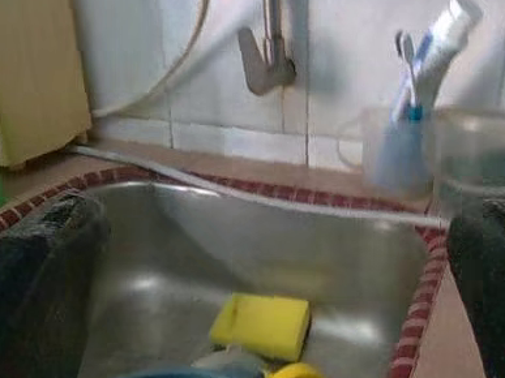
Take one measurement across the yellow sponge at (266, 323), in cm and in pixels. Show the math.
True size ≈ 9.5 cm
Opposite edges: (221, 311), (305, 334)
Size in pixels = sqrt((305 - 221)^2 + (334 - 311)^2) = 87 px
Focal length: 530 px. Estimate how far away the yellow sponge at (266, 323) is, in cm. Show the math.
Distance from the camera = focal length * true size / size in pixels = 530 * 9.5 / 87 = 57.9 cm
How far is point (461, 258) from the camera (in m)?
0.10
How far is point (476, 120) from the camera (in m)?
0.41
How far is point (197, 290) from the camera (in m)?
0.62
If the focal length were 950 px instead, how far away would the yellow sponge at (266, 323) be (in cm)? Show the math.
Distance from the camera = focal length * true size / size in pixels = 950 * 9.5 / 87 = 103.7 cm
